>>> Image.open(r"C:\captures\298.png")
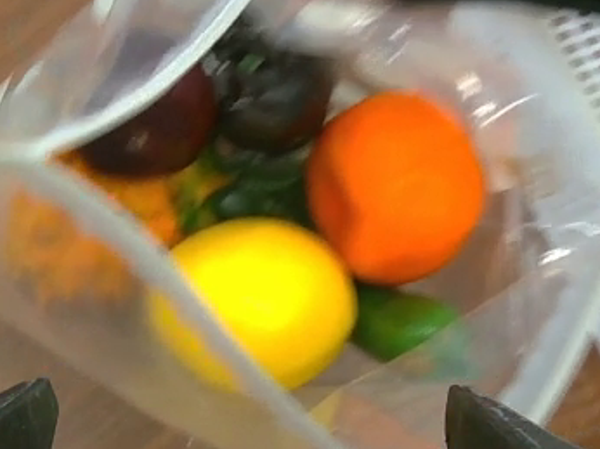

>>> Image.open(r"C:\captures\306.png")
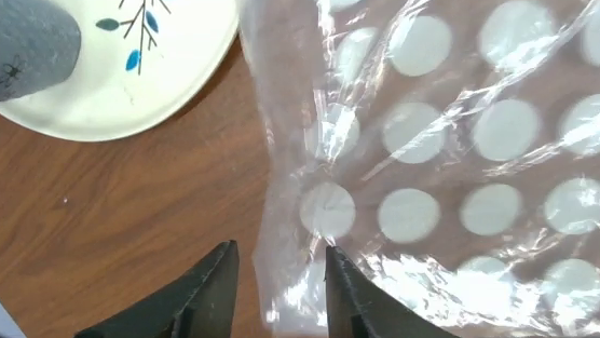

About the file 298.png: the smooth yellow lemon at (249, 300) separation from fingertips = 8.5 cm
